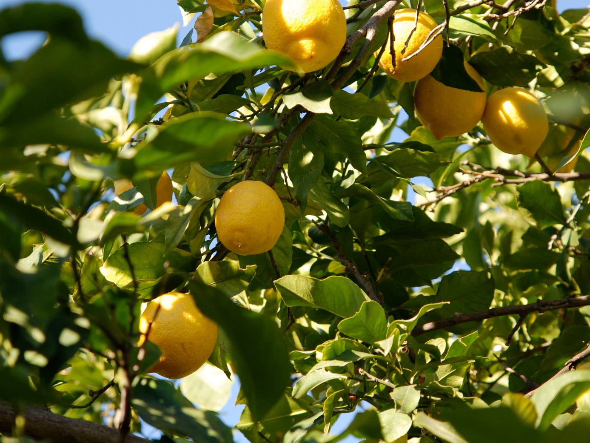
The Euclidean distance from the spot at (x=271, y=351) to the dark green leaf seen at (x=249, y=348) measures 0.015m.
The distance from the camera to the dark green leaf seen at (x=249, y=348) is 0.674m.
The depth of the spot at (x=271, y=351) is 0.677m.
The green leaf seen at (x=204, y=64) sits 0.617m from the camera.
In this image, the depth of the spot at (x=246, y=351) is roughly 0.675m.
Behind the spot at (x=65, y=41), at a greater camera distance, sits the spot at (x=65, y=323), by 0.094m.
